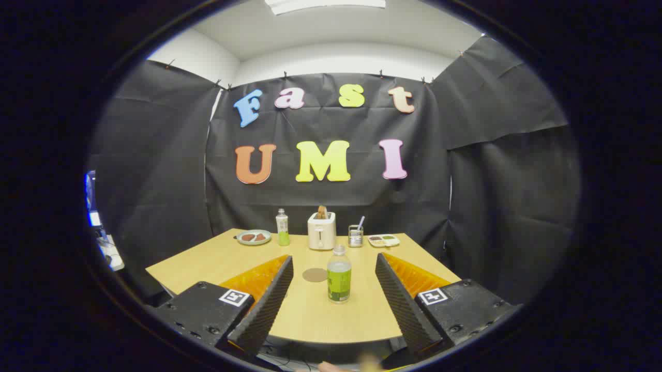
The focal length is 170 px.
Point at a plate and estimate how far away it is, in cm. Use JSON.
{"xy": [249, 242], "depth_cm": 70.8}
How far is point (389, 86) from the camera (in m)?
1.02
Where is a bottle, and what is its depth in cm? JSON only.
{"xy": [339, 267], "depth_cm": 32.4}
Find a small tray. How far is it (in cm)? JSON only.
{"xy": [380, 241], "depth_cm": 77.8}
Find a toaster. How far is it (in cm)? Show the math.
Location: (320, 226)
Endpoints: (307, 230), (335, 230)
Size in pixels = 335 - 307 = 28 px
Actual size ≈ 12.5 cm
Depth = focal length * actual size / size in pixels = 170 * 12.5 / 28 = 75.9 cm
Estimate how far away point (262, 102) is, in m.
1.03
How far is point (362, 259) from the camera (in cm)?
61.6
